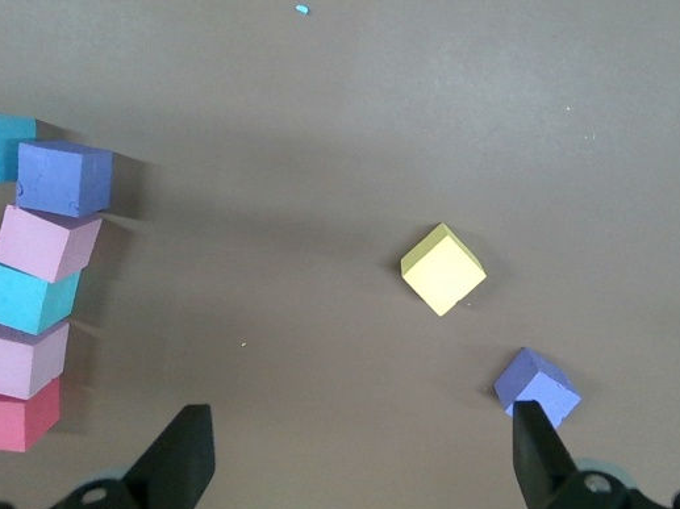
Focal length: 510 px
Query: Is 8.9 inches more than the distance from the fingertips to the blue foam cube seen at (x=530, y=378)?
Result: No
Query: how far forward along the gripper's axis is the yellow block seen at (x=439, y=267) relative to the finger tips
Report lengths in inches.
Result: About 13.3 inches
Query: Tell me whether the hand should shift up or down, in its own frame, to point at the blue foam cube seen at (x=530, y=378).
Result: Down
